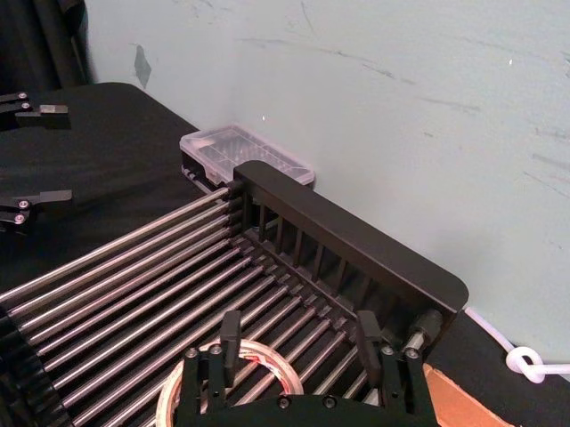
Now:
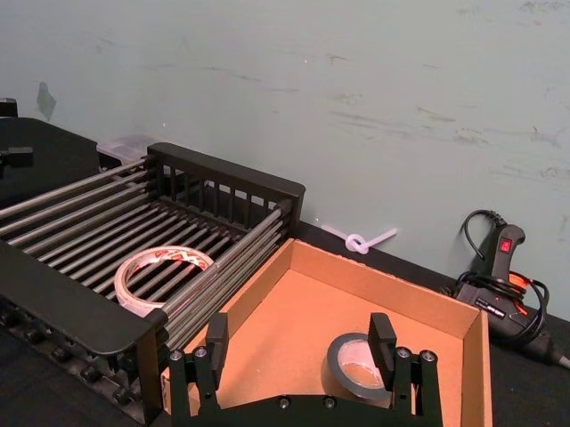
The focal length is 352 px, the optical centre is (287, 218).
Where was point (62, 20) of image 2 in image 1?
out of view
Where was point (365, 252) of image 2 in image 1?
[538, 380]
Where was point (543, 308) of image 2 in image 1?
out of view
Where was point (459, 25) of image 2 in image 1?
out of view
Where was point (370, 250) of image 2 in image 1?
[548, 378]
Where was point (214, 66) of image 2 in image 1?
[342, 50]
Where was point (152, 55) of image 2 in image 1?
[258, 25]
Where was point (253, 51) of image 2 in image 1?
[411, 34]
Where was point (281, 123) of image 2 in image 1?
[436, 154]
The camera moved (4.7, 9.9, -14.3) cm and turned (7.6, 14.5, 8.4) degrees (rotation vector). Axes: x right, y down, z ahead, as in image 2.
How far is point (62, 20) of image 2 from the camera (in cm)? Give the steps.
Match in image 1: out of view, so can't triangulate
Estimated depth ≈ 59.6 cm
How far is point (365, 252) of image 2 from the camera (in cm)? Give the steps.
Match in image 1: (538, 380)
Lens distortion: small
With the camera's turn undone = (538, 380) rotated by (-7.6, -14.5, -8.4) degrees = (454, 382)
Shift in y = 382 - 252 = 130 px
Pixels from centre = 382 - 218 = 164 px
Depth = (focal length * move down - pixels from centre * move ahead) / shift = (352 * 9.9 - 164 * (-14.3)) / 130 = (3484.8 - (-2345.2)) / 130 = 5830 / 130 = 44.8 cm
